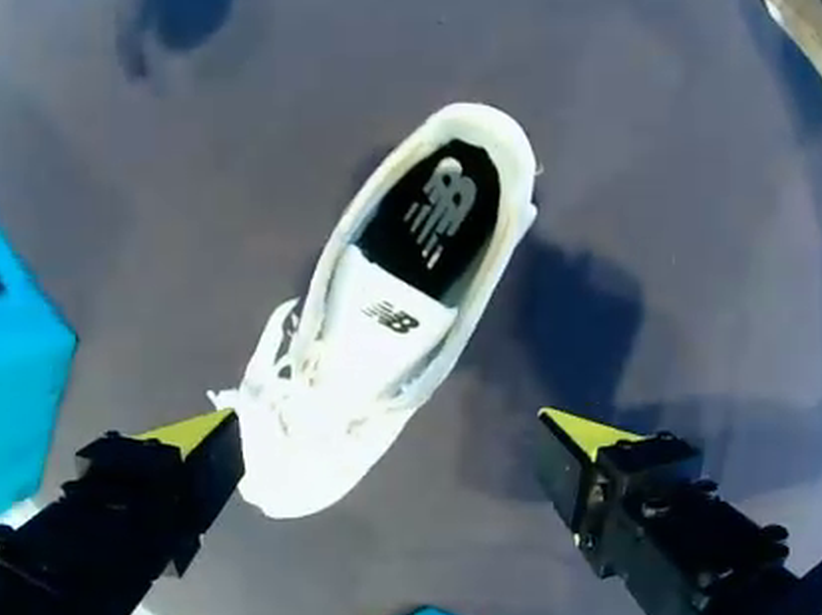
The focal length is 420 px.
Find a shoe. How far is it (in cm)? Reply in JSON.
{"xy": [351, 357], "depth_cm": 18.7}
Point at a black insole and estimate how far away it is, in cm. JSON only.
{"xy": [430, 227], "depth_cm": 23.4}
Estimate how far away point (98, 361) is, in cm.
31.0
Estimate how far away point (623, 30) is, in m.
0.248
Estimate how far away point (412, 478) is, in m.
0.282
